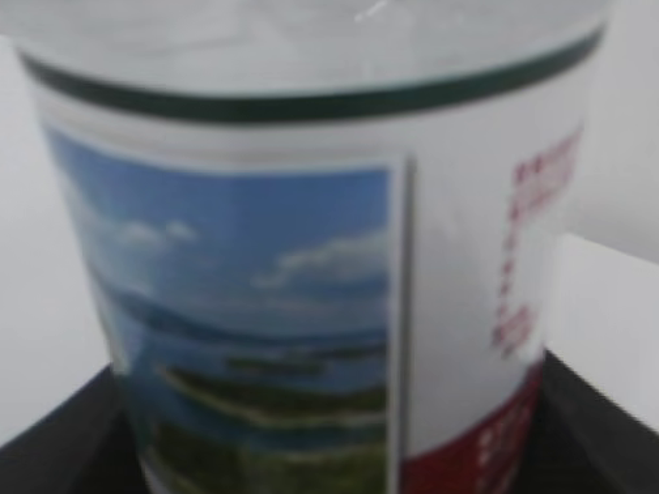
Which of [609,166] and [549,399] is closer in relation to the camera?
[549,399]

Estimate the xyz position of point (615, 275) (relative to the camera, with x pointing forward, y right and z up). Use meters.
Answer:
(0.227, 0.100, -0.010)

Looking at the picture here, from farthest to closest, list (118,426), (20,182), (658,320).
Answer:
1. (20,182)
2. (658,320)
3. (118,426)

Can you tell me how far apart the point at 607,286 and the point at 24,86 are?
1.126ft

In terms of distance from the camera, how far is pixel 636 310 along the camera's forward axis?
21.1 centimetres

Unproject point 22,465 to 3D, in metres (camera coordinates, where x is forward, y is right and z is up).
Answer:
(0.075, -0.035, -0.025)

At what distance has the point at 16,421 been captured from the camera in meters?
0.18

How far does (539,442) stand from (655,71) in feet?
0.58

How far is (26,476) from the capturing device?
73 mm

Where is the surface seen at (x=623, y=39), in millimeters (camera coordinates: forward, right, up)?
(223, 103, 73)

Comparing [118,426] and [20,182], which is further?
[20,182]

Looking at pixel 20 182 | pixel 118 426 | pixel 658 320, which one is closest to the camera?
pixel 118 426

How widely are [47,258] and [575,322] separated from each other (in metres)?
0.19

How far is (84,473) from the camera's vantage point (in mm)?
75

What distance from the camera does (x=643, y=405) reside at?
0.18 meters

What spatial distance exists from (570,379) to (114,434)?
6.4cm

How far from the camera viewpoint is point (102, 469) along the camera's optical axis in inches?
3.17

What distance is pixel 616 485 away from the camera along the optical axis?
0.07 meters

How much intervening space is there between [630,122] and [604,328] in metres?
0.08

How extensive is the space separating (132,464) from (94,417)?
0.035 ft

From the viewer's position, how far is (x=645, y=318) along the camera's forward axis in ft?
0.68

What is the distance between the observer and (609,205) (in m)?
0.26

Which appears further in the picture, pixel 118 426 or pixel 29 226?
pixel 29 226
